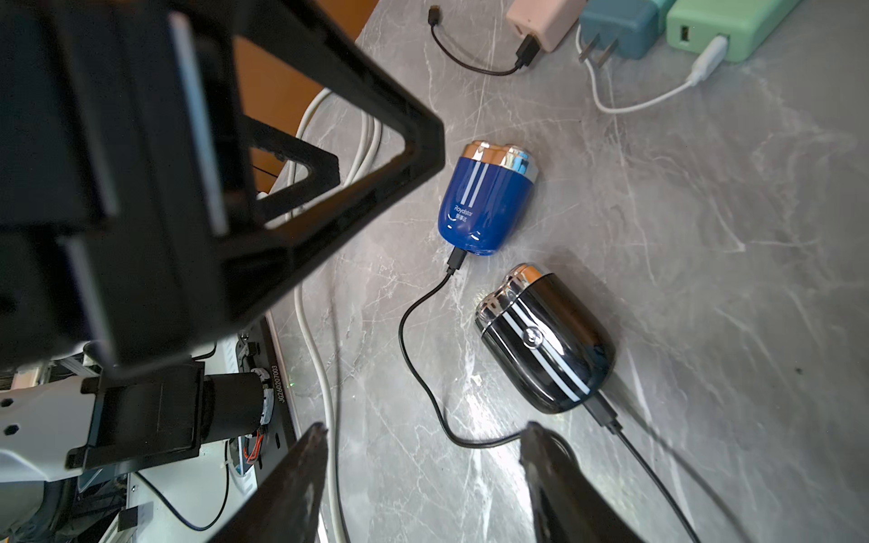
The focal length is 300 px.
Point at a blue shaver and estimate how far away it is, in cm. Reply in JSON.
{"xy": [487, 195], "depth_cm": 19.5}
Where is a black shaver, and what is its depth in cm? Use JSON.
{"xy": [544, 342], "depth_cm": 15.6}
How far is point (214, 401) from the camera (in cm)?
30.2
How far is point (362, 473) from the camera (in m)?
0.255
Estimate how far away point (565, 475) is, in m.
0.071
